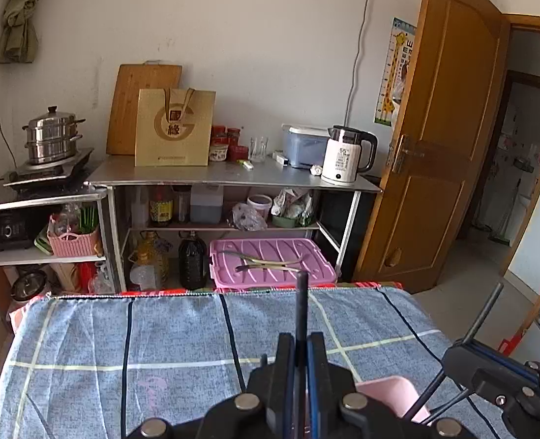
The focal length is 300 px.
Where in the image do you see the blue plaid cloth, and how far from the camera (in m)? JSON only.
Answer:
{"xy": [131, 368], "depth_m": 0.349}

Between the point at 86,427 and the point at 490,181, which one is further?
the point at 490,181

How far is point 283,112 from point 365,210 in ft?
2.103

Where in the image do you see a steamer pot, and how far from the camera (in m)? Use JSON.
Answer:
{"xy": [52, 135], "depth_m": 0.940}

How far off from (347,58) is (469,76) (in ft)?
2.122

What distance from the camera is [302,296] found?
132 mm

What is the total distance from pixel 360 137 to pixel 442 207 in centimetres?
75.4

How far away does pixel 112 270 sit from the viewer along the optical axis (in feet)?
3.636

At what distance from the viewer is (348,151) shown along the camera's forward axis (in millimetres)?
1165

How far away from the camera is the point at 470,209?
2.721 m

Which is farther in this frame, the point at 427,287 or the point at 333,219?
the point at 427,287

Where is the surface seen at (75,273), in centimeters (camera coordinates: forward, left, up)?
(125.5, 96.8, -22.4)

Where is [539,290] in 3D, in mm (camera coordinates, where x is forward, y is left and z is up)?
(1864, -2415, -541)

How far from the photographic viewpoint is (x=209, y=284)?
1.543 m

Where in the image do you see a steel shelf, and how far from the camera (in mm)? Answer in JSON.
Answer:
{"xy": [229, 179], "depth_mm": 1126}

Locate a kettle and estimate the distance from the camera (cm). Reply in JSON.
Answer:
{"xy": [345, 154], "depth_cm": 116.9}

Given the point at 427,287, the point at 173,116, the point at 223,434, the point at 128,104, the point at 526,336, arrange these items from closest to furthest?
1. the point at 223,434
2. the point at 526,336
3. the point at 173,116
4. the point at 128,104
5. the point at 427,287

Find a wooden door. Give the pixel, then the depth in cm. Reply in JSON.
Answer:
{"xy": [441, 122], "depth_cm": 124.5}

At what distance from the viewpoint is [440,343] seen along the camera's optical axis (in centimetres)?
46.0

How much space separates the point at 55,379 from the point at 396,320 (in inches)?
23.24

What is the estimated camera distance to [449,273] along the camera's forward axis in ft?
6.981

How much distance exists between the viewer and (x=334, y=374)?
86mm

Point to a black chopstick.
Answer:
(301, 309)
